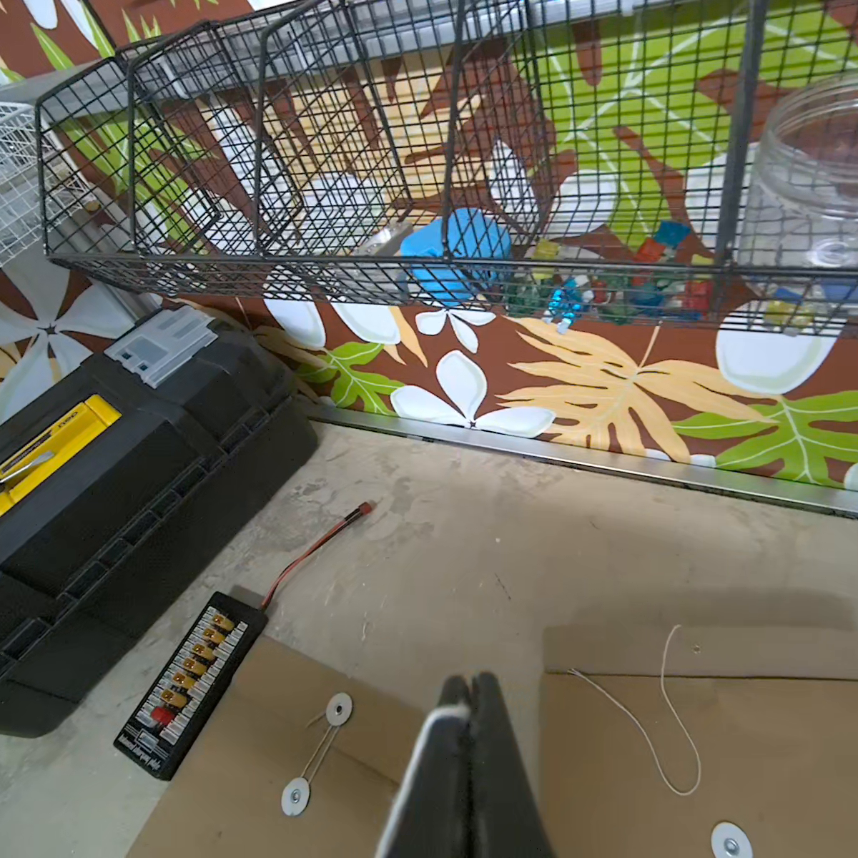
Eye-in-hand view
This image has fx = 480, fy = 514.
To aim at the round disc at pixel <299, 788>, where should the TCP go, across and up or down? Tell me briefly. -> Jog 13.8 cm left and 33.3 cm down.
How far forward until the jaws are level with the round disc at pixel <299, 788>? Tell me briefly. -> Something like 16.5 cm.
